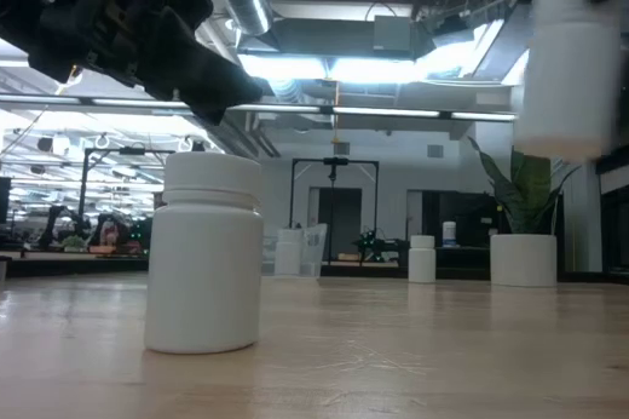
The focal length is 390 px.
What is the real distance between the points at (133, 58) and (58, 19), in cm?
8.2
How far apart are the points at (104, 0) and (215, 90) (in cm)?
11.6
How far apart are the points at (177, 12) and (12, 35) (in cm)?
15.8
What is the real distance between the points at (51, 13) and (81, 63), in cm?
4.5
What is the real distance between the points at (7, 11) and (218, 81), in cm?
21.6
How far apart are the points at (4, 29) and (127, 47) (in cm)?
13.0
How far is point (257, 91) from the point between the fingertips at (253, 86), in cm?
1.5
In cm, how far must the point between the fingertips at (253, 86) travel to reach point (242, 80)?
1.9
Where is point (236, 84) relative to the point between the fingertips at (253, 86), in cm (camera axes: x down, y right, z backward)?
0.3, -1.0, 1.6
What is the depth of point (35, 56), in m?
0.363
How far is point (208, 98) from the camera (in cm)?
37.9
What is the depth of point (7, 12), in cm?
35.9
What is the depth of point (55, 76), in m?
0.385
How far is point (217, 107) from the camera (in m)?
0.386
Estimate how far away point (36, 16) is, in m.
0.371
